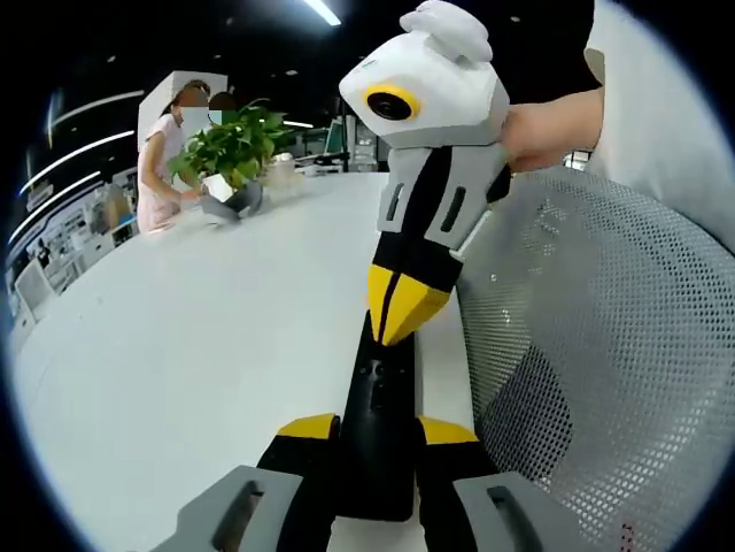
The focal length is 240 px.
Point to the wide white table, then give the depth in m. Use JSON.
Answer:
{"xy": [207, 345], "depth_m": 0.167}

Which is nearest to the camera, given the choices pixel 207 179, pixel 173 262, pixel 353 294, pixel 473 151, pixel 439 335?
pixel 473 151

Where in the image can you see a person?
(161, 173)

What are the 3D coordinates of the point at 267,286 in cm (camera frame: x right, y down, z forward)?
(-12.3, -1.1, 24.5)

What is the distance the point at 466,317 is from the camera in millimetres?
218

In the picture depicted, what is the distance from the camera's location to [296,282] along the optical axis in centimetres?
25.2

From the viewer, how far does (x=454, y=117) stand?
3.39 inches

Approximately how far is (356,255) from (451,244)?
8.13 inches

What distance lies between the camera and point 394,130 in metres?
0.114

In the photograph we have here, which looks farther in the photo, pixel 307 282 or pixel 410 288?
pixel 307 282

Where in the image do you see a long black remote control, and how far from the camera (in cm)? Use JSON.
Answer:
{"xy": [379, 391], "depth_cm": 12.6}

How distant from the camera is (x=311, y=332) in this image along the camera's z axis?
0.188 m

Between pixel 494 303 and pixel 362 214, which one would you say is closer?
pixel 494 303

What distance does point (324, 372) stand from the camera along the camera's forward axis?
15.6cm

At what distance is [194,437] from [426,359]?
0.169 meters

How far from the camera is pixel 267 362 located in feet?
0.522

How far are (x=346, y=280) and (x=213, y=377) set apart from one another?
165 mm

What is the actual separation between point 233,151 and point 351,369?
0.607 m

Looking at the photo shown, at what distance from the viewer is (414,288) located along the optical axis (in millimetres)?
129

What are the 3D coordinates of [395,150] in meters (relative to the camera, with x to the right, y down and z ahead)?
(0.010, -0.098, 0.141)

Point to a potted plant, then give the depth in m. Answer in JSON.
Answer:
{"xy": [230, 150], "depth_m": 0.435}
